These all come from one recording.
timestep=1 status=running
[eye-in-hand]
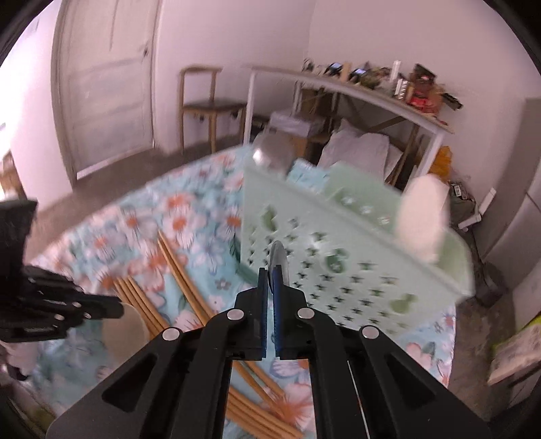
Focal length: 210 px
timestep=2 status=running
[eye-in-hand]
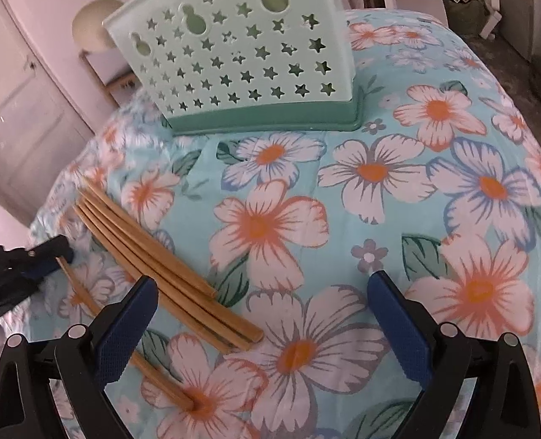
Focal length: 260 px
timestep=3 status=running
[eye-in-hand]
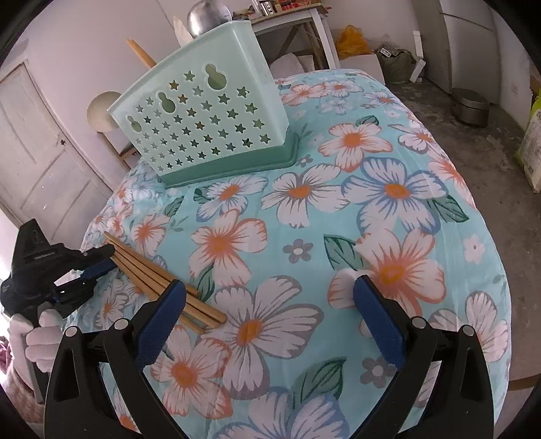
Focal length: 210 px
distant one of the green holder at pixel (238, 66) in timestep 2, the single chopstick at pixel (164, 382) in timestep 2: the green holder
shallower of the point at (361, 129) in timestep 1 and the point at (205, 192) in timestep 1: the point at (205, 192) in timestep 1
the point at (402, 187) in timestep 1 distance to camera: 1.4 m
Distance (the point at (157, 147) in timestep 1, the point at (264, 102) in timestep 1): 1.2 m
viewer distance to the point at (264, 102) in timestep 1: 1.9 m
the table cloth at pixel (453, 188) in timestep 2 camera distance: 0.1 m
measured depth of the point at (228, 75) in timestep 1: 1.5 m
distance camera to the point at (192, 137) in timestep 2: 0.2 m
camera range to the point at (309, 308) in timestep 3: 0.1 m
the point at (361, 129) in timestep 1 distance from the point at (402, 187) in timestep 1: 0.6 m
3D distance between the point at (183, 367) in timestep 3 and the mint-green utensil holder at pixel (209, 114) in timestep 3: 0.2 m
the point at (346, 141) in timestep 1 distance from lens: 1.3 m
